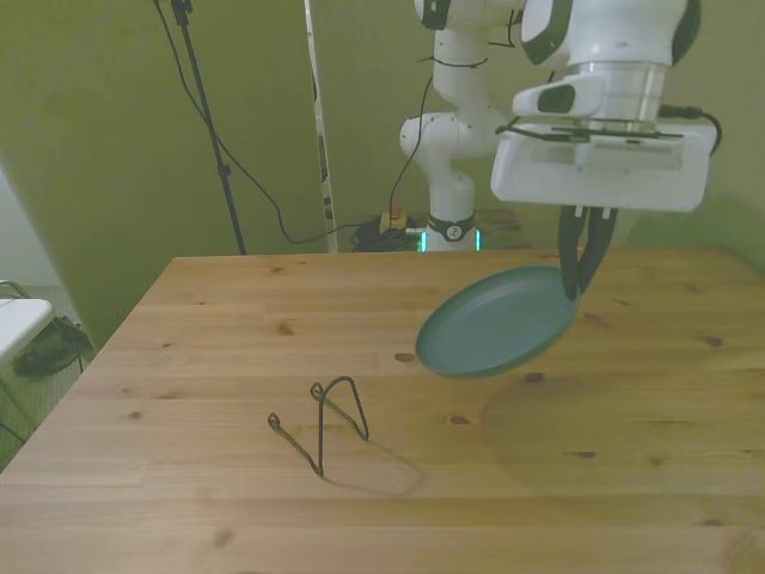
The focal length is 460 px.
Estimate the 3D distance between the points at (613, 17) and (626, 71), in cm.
4.5
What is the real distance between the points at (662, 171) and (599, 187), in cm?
5.8
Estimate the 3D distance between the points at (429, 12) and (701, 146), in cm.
53.5
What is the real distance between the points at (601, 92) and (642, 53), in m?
0.04
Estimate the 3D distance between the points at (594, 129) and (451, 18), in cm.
49.7
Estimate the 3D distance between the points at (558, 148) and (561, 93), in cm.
5.0
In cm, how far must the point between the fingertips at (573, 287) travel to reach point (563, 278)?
1.5
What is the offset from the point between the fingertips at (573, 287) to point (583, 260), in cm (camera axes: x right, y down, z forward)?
0.3, -2.8, -1.8
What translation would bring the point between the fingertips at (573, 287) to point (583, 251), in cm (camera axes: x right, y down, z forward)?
0.4, -3.7, -1.7
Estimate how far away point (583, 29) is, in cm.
40.6
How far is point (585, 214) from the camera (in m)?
0.46
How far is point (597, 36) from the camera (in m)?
0.40
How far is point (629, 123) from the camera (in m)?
0.41
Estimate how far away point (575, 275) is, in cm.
47.9
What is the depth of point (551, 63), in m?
0.49
